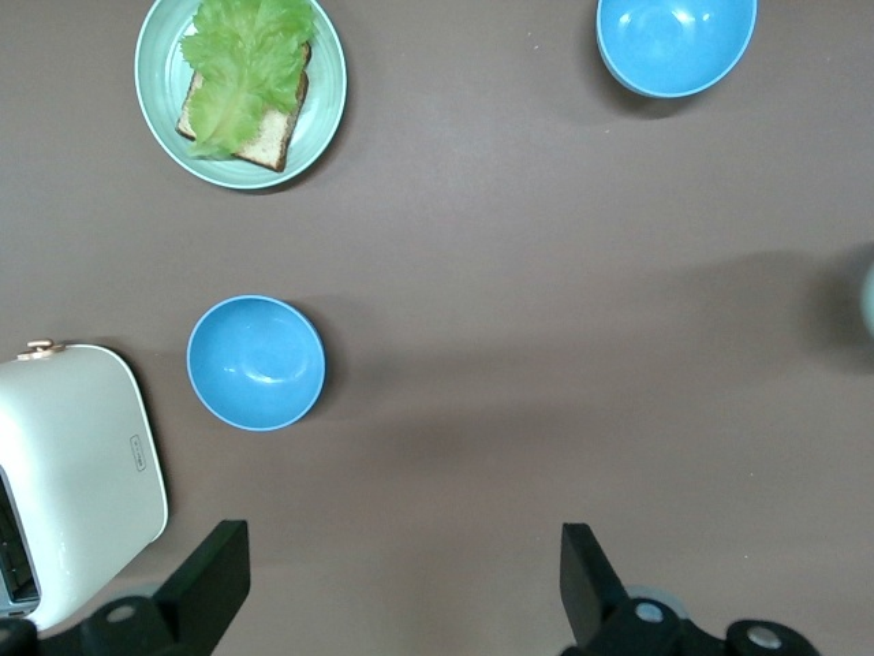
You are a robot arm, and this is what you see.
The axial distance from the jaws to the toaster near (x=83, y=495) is 29.1 centimetres.
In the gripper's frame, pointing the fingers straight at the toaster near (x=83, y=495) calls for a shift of 30.6 centimetres to the left and 10.6 centimetres down.
